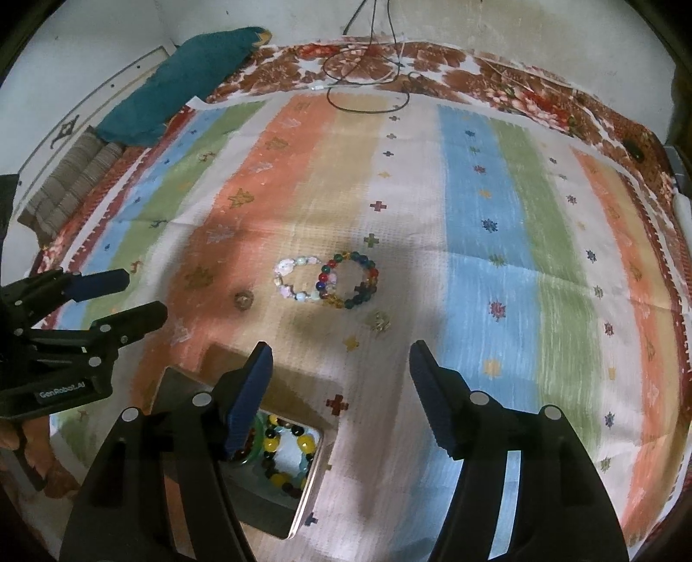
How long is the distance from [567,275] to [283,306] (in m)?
0.344

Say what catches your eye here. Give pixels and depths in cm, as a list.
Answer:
- metal tin (313,473): 13.6 cm

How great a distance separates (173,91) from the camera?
1.607ft

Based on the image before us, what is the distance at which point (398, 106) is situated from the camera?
1.423ft

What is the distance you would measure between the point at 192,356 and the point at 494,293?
12.65 inches

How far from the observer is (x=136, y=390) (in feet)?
0.702

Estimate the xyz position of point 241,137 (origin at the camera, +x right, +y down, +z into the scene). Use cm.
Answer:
(-19.6, -27.5, 42.2)

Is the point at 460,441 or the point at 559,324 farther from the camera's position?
the point at 559,324

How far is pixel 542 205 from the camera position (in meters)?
0.303

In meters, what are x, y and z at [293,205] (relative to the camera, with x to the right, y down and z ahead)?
(-0.065, -0.098, 0.324)

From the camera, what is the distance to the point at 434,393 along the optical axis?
0.271 feet

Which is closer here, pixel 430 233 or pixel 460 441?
pixel 460 441

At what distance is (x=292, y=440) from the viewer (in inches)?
7.67

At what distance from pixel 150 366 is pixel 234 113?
558 millimetres

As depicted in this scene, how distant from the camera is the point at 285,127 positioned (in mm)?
420

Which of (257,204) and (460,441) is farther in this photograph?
(257,204)

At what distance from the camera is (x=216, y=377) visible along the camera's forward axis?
0.229 meters

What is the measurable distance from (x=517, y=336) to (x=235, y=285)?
30.4cm
